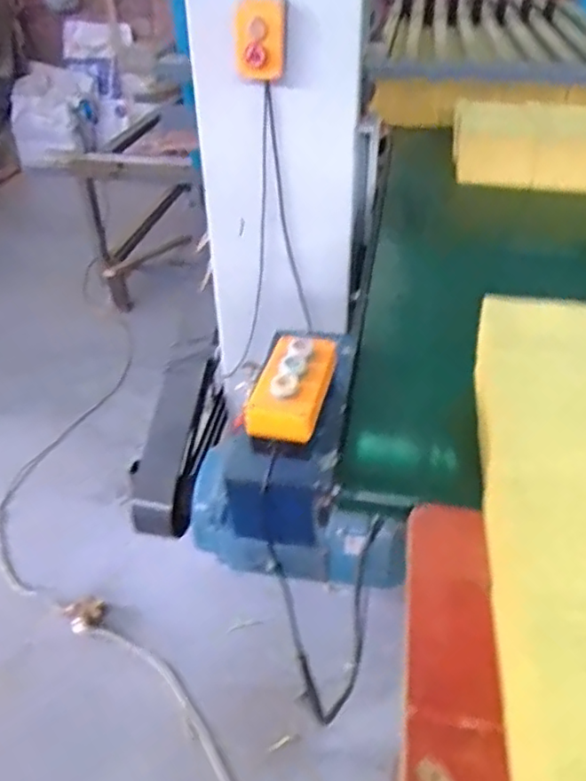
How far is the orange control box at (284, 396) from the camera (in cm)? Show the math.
Edge pixels: (305, 336), (270, 440)
True size ≈ 12.7 cm
Apparent size = √((305 − 270)² + (440 − 336)²) = 110 px
Focal length ≈ 620 px
Depth = focal length × true size ÷ apparent size = 620 × 12.7 ÷ 110 = 71.6 cm
